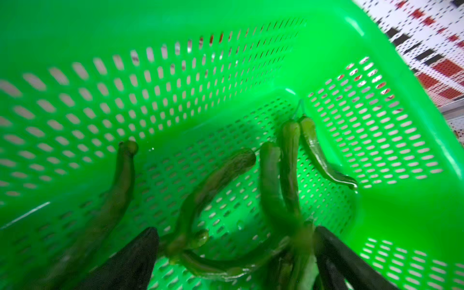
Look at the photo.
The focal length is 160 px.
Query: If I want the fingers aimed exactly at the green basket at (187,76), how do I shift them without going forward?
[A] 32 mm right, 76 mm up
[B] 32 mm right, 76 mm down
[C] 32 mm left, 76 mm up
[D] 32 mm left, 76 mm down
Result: [C]
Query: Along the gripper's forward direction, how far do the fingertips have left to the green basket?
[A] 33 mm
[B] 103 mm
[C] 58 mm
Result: [C]
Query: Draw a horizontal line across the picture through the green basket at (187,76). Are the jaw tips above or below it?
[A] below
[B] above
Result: [A]
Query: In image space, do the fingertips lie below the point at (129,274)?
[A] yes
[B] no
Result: [B]
